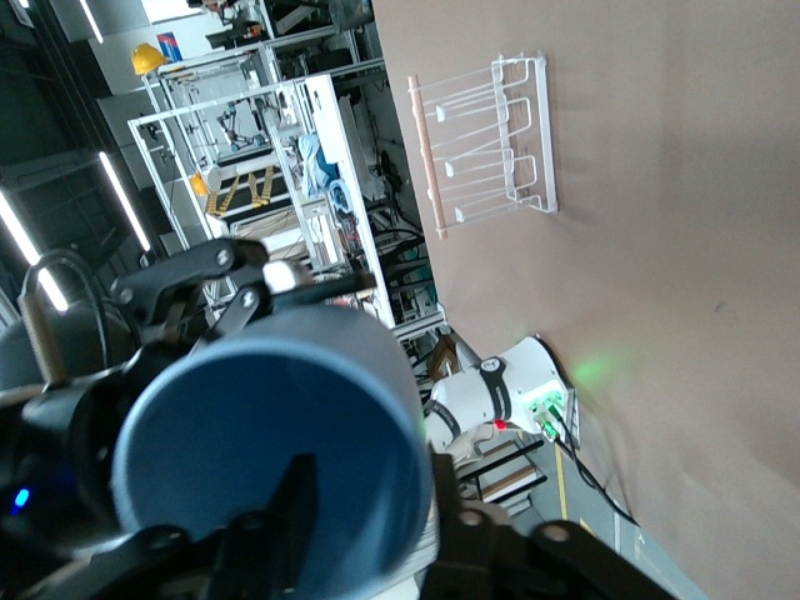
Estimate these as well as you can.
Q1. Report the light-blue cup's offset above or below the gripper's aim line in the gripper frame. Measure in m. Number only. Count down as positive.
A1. -0.021

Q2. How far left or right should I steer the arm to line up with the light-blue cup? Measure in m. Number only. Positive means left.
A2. 0.026

